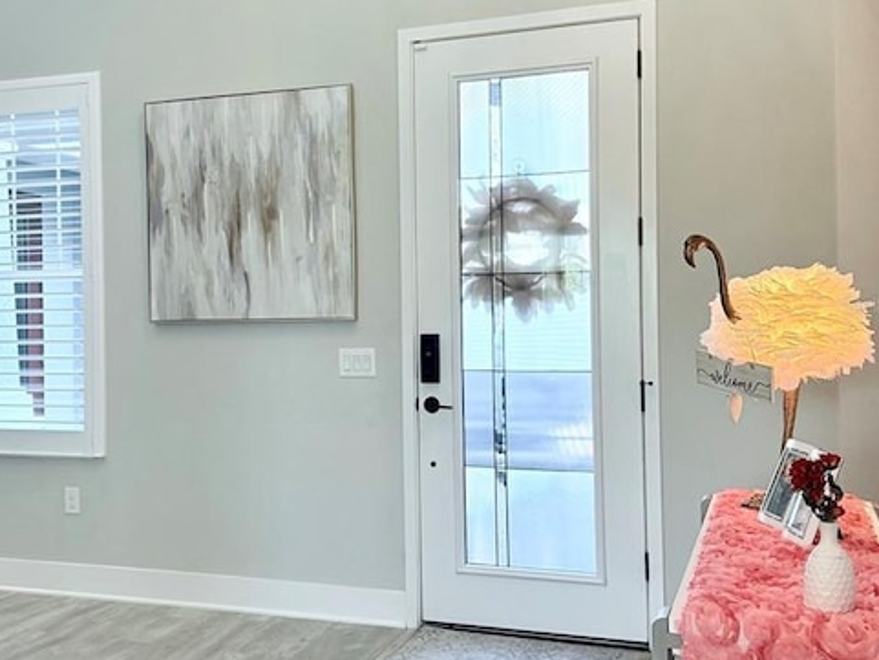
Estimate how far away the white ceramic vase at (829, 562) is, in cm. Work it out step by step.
Edge pixels: (830, 523), (829, 614)
True span ≈ 15.3 cm
Span in pixels = sqrt((830 - 829)^2 + (614 - 523)^2) = 91 px
Focal length ≈ 1050 px
Distance = focal length * true span / span in pixels = 1050 * 15.3 / 91 = 176.5 cm
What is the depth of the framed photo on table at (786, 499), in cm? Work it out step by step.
Edge pixels: (816, 448), (782, 533)
True span ≈ 19.7 cm
Span in pixels = sqrt((816 - 782)^2 + (533 - 448)^2) = 92 px
Distance = focal length * true span / span in pixels = 1050 * 19.7 / 92 = 224.8 cm
